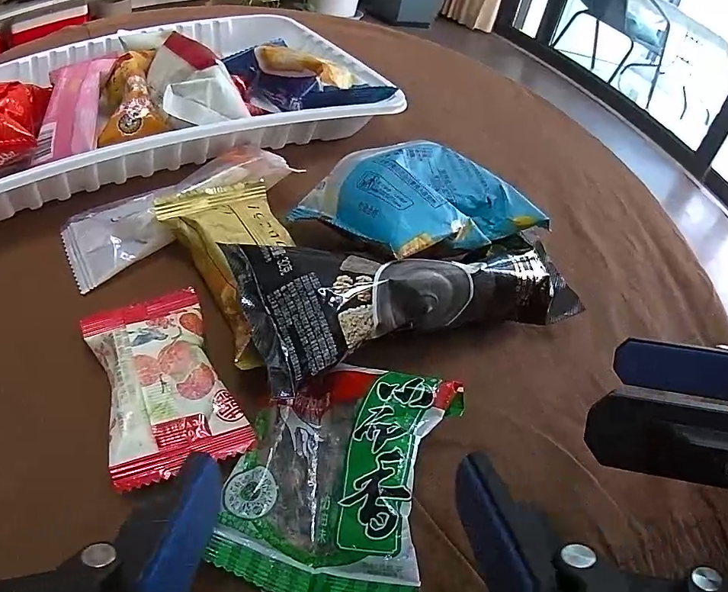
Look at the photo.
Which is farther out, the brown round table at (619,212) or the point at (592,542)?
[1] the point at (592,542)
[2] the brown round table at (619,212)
2
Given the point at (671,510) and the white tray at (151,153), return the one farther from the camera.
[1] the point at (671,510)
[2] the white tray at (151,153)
2
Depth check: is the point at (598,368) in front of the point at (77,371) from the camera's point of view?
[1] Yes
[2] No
2
